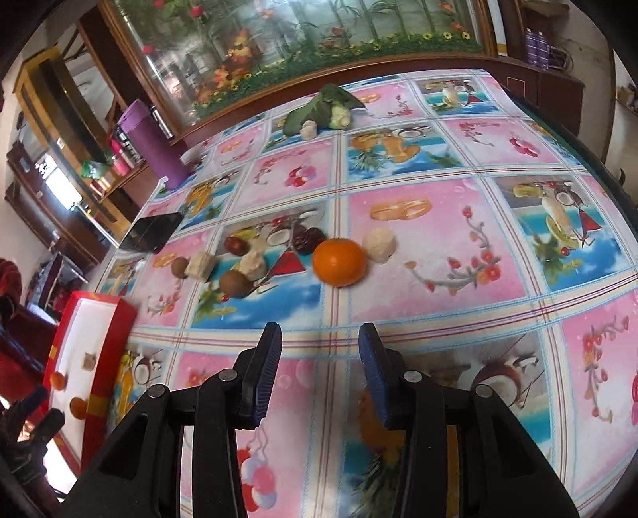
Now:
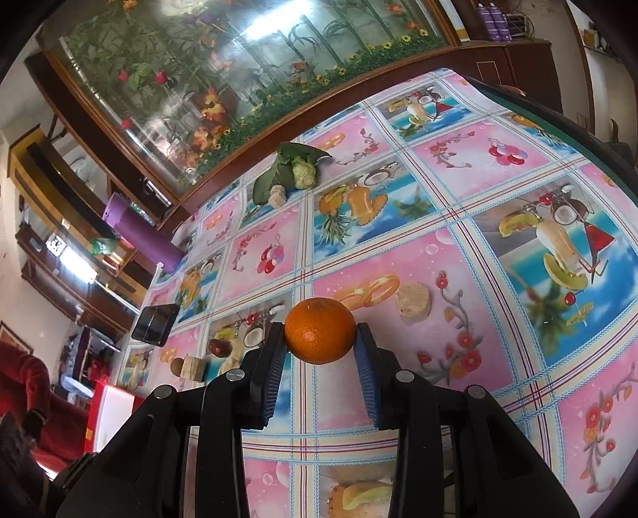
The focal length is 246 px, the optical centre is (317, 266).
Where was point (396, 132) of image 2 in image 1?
[430, 106]
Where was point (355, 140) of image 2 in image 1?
[390, 103]
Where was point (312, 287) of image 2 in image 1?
[348, 199]
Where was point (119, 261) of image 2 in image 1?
[106, 187]
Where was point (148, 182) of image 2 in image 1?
[155, 111]
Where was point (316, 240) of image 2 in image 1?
[351, 167]
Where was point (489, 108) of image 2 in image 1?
[514, 112]
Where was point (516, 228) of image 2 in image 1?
[526, 194]
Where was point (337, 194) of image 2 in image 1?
[371, 137]
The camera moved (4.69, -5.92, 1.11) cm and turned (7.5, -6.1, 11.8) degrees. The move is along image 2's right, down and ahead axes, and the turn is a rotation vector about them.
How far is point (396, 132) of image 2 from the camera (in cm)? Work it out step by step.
In image 1: (430, 106)
Lens distortion: too large to triangulate
Depth ~ 31.3 cm
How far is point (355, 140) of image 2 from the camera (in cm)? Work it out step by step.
In image 1: (390, 103)
Lens distortion: too large to triangulate
Depth ~ 35.3 cm
